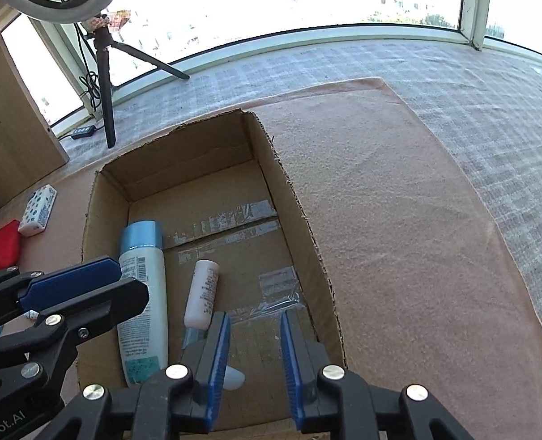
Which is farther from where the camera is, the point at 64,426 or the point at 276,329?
the point at 276,329

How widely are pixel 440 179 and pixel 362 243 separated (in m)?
0.120

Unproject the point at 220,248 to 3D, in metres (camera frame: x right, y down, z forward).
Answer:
(-0.044, 0.025, 0.237)

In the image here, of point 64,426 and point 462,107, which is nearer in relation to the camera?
point 64,426

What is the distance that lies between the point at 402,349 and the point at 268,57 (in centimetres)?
49.0

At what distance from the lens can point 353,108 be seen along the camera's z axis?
32.4 cm

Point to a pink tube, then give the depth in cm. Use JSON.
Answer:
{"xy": [202, 294], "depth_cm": 19.5}

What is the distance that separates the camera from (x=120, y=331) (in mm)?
178

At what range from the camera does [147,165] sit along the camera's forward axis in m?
0.261

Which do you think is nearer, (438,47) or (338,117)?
(338,117)

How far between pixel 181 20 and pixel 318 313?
1.761ft

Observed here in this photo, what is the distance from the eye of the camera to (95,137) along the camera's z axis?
409 mm

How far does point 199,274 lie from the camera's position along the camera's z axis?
0.205 m

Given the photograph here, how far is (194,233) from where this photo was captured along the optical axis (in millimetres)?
249

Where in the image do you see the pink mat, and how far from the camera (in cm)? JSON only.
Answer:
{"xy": [410, 230], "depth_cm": 22.2}

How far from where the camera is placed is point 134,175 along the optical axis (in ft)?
0.868

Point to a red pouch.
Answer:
(0,247)

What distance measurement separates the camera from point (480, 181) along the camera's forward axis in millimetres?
242

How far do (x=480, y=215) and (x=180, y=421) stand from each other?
28.9 cm

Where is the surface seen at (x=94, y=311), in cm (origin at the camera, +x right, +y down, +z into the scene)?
(-6.6, 3.3, 8.5)

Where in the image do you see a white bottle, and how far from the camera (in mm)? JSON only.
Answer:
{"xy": [155, 319], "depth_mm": 184}
